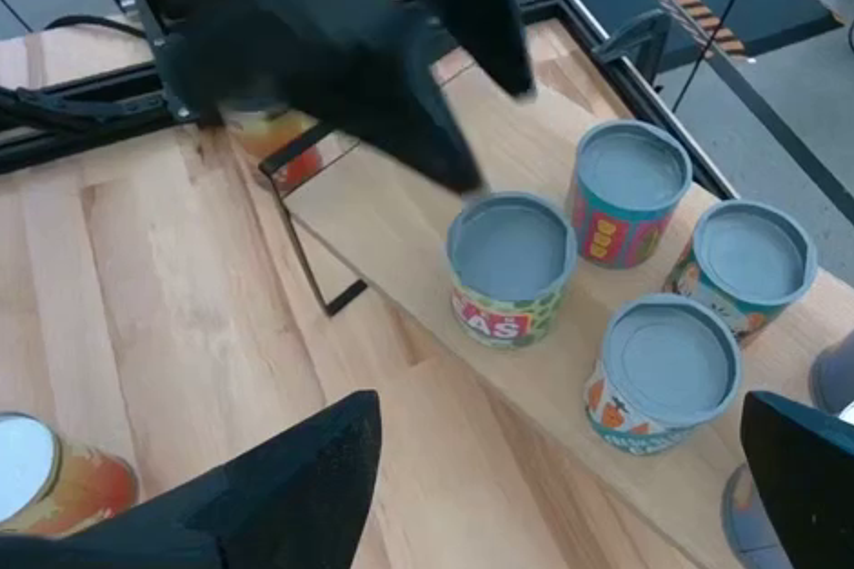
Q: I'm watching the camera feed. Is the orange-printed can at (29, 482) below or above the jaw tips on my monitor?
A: Below
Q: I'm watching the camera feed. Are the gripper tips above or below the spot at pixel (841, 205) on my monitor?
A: Below
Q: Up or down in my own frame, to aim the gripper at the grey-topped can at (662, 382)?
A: Down
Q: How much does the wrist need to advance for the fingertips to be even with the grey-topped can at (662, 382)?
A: 5.7 in
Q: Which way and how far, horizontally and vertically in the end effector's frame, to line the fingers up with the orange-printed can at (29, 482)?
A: Left 11.1 in, down 5.8 in
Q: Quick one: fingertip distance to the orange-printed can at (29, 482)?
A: 14.3 in
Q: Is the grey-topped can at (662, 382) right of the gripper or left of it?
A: Right
